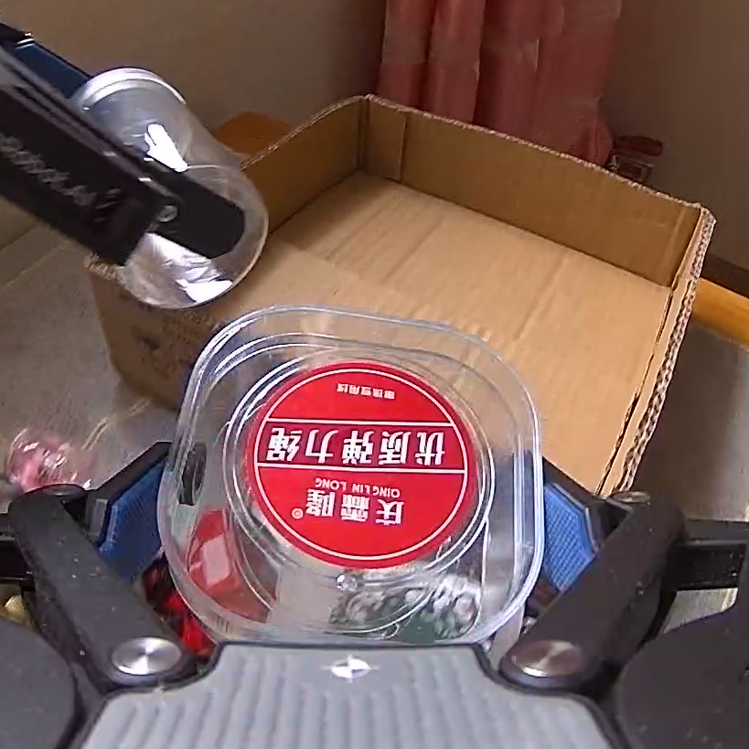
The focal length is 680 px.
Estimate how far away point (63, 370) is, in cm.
35.1
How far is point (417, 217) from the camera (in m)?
0.45
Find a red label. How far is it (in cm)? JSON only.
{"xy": [364, 468], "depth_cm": 11.4}
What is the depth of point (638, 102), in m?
1.23
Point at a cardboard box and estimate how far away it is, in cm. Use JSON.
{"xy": [405, 213], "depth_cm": 45.6}
